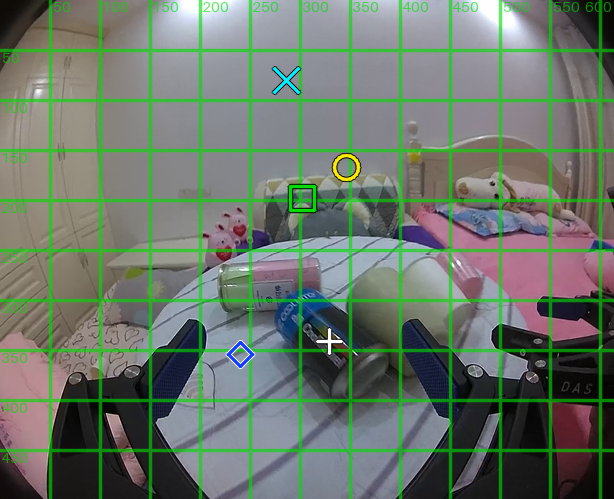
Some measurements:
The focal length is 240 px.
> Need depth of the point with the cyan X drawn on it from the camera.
1026 millimeters
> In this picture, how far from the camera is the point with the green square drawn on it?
1110 millimeters
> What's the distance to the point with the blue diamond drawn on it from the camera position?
240 millimeters
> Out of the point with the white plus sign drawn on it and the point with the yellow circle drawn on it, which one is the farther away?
the point with the yellow circle drawn on it
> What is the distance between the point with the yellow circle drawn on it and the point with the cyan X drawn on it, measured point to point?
593 millimeters
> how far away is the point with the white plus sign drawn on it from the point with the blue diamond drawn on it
117 millimeters
